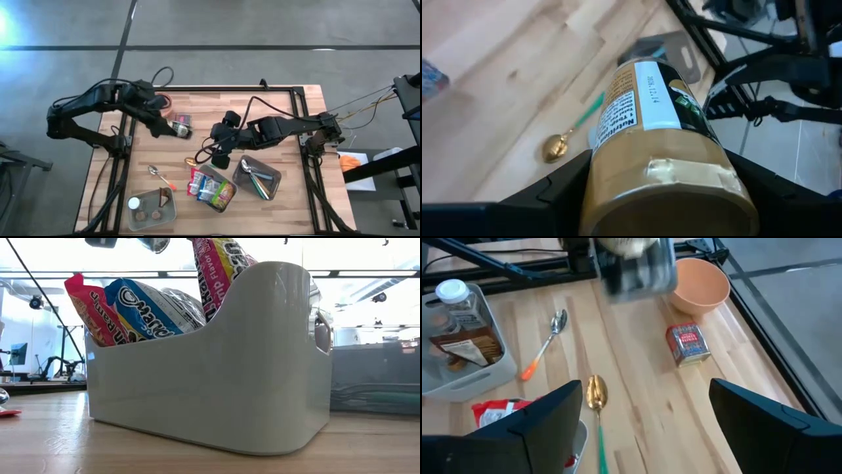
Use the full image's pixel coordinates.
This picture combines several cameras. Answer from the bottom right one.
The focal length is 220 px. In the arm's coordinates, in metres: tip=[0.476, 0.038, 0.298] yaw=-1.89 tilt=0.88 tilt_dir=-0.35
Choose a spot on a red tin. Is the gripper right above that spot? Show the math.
Red tin: at (688, 342)
Where the gripper would land: (629, 451)
Offset right in the image ~ 0.118 m
Offset up in the image ~ 0.200 m
Image right, in the arm's axes = (cos(yaw), sin(yaw)) = (cos(-1.89), sin(-1.89)) = (-0.314, -0.949)
Image up, in the arm's axes = (-sin(yaw), cos(yaw)) = (0.949, -0.314)
Move = offset right * image right + offset up * image up = 0.118 * (-0.314, -0.949) + 0.200 * (0.949, -0.314) = (0.153, -0.175) m
New position = tip + move = (0.476, 0.038) + (0.153, -0.175) = (0.629, -0.137) m
Length of the move = sqrt(0.153**2 + (-0.175)**2) = 0.232 m
Lined up (within 0.02 m)? 0.232 >= 0.02, so no
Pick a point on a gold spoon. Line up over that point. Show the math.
Gold spoon: at (596, 395)
Where the gripper would land: (629, 451)
Offset right in the image ~ -0.061 m
Offset up in the image ~ 0.089 m
Image right, in the arm's axes = (cos(yaw), sin(yaw)) = (cos(-1.89), sin(-1.89)) = (-0.314, -0.949)
Image up, in the arm's axes = (-sin(yaw), cos(yaw)) = (0.949, -0.314)
Move = offset right * image right + offset up * image up = -0.061 * (-0.314, -0.949) + 0.089 * (0.949, -0.314) = (0.104, 0.030) m
New position = tip + move = (0.476, 0.038) + (0.104, 0.030) = (0.580, 0.068) m
Length of the move = sqrt(0.104**2 + 0.030**2) = 0.108 m
Lined up before the move (within 0.02 m)? 0.108 >= 0.02, so no
